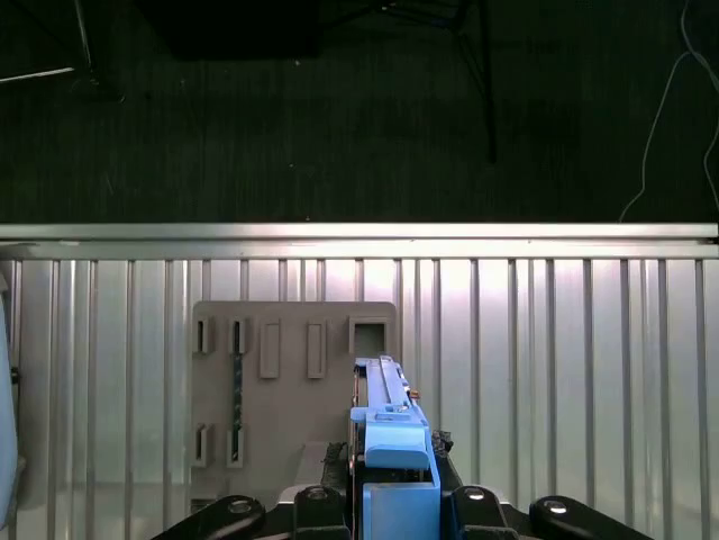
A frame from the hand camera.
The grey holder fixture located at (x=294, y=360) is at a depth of 45 centimeters.
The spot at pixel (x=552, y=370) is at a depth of 46 centimeters.
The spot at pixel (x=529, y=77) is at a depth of 130 centimeters.
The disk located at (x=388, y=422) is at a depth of 14 centimeters.
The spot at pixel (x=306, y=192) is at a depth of 128 centimeters.
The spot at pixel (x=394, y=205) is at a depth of 127 centimeters.
